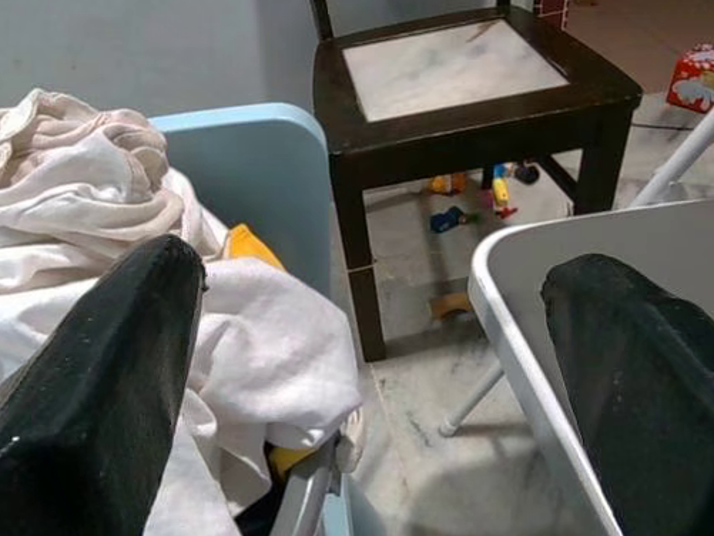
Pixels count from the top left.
Answer this for the image: the point at 235,261 closer to the camera than the point at 636,404? -> no
Checking: how far is the point at 210,526 from the point at 636,404? Use a full sentence. -> Measured point to point, the point at 210,526 and the point at 636,404 are 6.1 inches apart.
Can you tell me whether the point at 210,526 or the point at 694,394 is closer to the camera? Use a full sentence. -> The nearer to the camera, of the point at 210,526 and the point at 694,394, is the point at 694,394.
Of the point at 114,404 and the point at 411,34, which lies nearer to the camera? Use a full sentence. -> Between the point at 114,404 and the point at 411,34, the one that comes first in depth is the point at 114,404.
Tell me the distance from the camera to the point at 150,466. Use a full sentence. -> The distance between the lens and the point at 150,466 is 3.0 inches.
If I drew a straight line from the point at 694,394 to the point at 411,34, how long would it be? Use a full sentence. -> The distance of the point at 694,394 from the point at 411,34 is about 39.0 inches.
